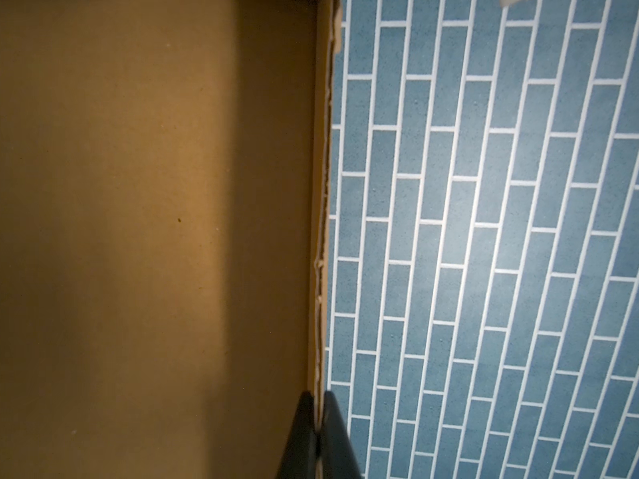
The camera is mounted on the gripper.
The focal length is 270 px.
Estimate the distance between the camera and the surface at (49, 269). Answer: About 0.110m.
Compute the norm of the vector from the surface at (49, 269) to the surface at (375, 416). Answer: About 0.525m.
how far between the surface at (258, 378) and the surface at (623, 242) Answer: About 0.550m.
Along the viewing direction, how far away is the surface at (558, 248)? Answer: About 0.412m.
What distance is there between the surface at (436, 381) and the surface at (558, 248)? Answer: About 0.273m.
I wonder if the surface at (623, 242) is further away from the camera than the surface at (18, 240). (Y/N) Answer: Y.
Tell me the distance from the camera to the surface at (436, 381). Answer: About 0.465m.
